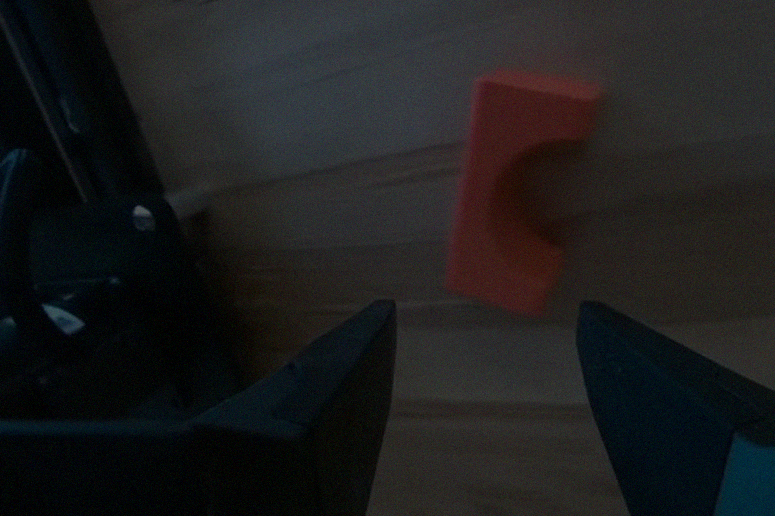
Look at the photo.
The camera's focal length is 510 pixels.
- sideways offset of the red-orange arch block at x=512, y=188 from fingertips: 0.009m to the right
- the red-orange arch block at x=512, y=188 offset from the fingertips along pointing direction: 0.053m
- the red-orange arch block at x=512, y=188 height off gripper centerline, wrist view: 0.017m up
